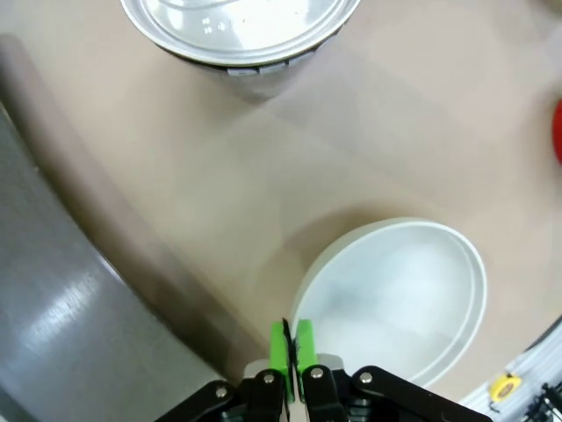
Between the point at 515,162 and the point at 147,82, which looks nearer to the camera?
the point at 147,82

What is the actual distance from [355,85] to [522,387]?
2.296 ft

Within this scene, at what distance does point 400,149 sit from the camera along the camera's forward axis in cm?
16.7

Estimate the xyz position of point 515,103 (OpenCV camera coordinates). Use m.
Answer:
(0.157, -0.075, 0.163)

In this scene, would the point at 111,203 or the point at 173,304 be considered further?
the point at 173,304

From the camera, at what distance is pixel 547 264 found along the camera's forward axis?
0.658 feet

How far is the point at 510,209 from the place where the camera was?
18.3 centimetres

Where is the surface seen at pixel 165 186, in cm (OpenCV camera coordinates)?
(-6.2, -1.6, 16.5)

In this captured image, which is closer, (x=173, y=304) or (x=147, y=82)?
(x=147, y=82)

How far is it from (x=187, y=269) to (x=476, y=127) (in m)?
0.20

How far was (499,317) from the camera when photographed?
0.687 feet

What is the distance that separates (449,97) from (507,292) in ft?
0.53

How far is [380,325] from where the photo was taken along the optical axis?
0.546ft

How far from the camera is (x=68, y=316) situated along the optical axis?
18.1 centimetres

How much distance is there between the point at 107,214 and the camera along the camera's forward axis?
0.547 feet

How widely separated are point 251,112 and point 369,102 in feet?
0.21

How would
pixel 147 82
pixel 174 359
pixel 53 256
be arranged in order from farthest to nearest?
pixel 174 359, pixel 53 256, pixel 147 82

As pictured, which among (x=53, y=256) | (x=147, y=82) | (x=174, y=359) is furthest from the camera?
(x=174, y=359)

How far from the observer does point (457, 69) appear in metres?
0.16

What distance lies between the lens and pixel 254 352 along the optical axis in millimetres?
198

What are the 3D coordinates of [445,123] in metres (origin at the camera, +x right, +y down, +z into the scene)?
(0.097, -0.054, 0.165)

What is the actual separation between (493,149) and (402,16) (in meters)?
0.10

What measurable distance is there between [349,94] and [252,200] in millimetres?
77
